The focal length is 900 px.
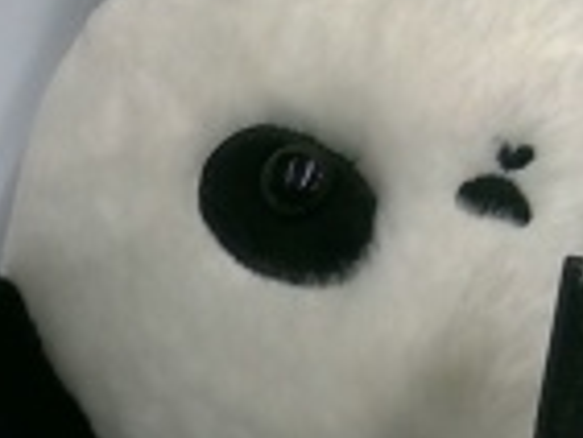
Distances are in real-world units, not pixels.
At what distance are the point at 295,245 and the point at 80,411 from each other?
4.3 centimetres

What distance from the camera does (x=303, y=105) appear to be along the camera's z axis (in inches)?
5.13

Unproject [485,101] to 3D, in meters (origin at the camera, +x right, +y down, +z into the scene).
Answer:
(0.025, -0.015, 0.124)

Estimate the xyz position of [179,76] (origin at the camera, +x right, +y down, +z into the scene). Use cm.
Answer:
(-1.7, -2.2, 13.7)

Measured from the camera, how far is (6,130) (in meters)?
0.239

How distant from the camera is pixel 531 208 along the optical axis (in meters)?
0.124

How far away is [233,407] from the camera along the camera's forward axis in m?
0.124

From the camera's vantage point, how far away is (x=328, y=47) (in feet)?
0.427

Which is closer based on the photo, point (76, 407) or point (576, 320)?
point (576, 320)

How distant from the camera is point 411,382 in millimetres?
119

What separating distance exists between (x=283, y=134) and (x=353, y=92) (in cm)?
1.2

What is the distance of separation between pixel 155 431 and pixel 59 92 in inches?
2.44

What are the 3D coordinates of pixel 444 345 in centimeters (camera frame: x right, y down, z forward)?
(1.9, 1.6, 11.9)

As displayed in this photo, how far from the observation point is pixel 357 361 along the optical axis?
120 mm

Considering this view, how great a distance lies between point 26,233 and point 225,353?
42 mm

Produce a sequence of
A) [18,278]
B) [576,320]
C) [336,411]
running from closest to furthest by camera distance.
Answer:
[576,320]
[336,411]
[18,278]

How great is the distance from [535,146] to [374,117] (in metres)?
0.021

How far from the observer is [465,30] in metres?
0.126

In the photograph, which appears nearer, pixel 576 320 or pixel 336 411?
pixel 576 320

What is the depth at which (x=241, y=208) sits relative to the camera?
0.422 ft

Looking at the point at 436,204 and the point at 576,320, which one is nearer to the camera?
the point at 576,320

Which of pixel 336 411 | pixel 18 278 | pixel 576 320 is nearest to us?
pixel 576 320

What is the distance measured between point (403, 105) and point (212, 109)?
0.028m
